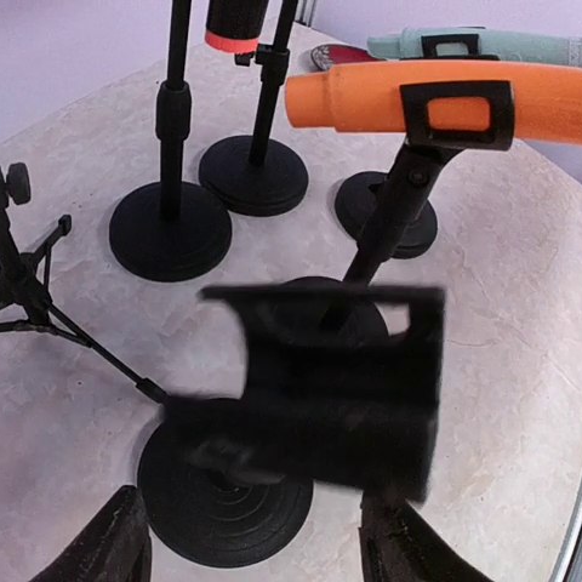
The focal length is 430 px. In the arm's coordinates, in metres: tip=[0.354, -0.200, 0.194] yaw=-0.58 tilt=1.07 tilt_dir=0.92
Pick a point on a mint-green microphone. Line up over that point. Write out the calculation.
Mint-green microphone: pixel (548, 47)
Going straight down, the gripper lands at: (221, 534)
Gap right in the image ≈ 0.197 m
Gap up in the image ≈ 0.233 m
Image right, in the arm's axes = (cos(yaw), sin(yaw)) = (cos(-0.58), sin(-0.58)) = (0.836, -0.548)
Image up, in the arm's axes = (-sin(yaw), cos(yaw)) = (0.548, 0.836)
Move = gap right × image right + gap up × image up = 0.197 × (0.836, -0.548) + 0.233 × (0.548, 0.836) = (0.292, 0.087) m
New position = tip + move = (0.354, -0.200) + (0.292, 0.087) = (0.646, -0.113) m
Distance to move = √(0.292² + 0.087²) = 0.305 m
Lined up before the move (within 0.02 m)? 0.305 ≥ 0.02, so no
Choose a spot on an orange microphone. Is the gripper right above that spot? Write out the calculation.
Orange microphone: pixel (565, 103)
Going straight down, the gripper lands at: (221, 534)
Gap right in the image ≈ 0.117 m
Gap up in the image ≈ 0.115 m
Image right, in the arm's axes = (cos(yaw), sin(yaw)) = (cos(-0.58), sin(-0.58)) = (0.836, -0.548)
Image up, in the arm's axes = (-sin(yaw), cos(yaw)) = (0.548, 0.836)
Move = gap right × image right + gap up × image up = 0.117 × (0.836, -0.548) + 0.115 × (0.548, 0.836) = (0.161, 0.032) m
New position = tip + move = (0.354, -0.200) + (0.161, 0.032) = (0.515, -0.168) m
Distance to move = √(0.161² + 0.032²) = 0.164 m
Lined up (within 0.02 m)? 0.164 ≥ 0.02, so no
